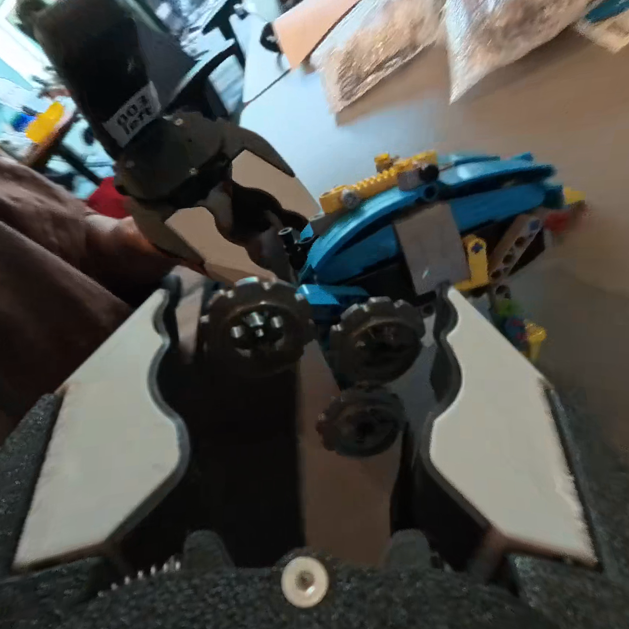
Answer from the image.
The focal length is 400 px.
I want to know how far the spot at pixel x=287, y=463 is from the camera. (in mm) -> 246 mm.
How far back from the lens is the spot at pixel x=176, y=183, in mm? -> 247 mm.
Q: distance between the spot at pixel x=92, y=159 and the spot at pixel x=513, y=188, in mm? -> 3885 mm.
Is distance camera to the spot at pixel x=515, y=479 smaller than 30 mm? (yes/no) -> No.
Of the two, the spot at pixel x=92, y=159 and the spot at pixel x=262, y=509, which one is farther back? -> The spot at pixel x=92, y=159.
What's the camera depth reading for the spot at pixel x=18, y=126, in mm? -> 3144 mm.
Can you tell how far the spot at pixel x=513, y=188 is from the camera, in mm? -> 167 mm.
